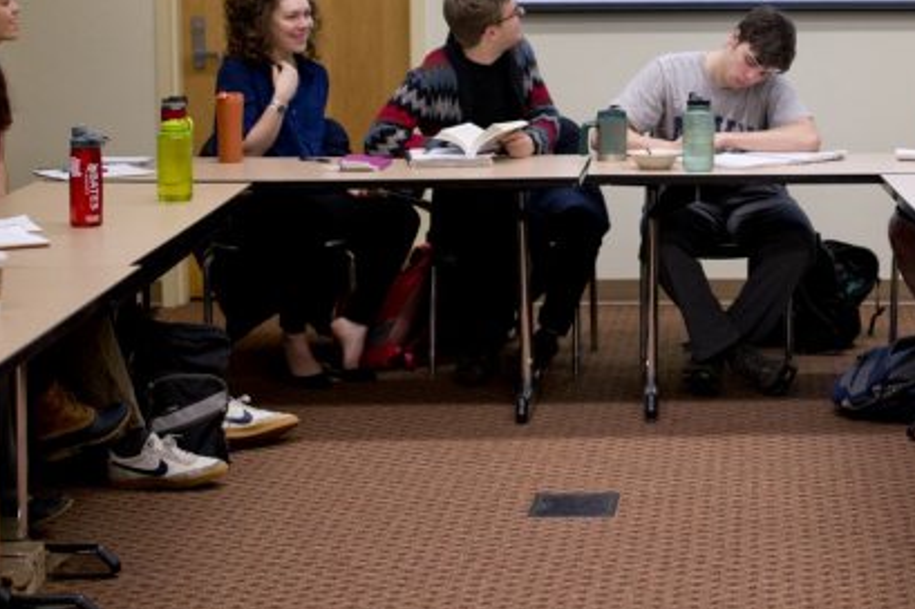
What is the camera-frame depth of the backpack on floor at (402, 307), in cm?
623.4
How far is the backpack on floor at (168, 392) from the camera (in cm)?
504.3
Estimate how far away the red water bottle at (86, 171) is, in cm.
466.4
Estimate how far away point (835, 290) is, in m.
6.414
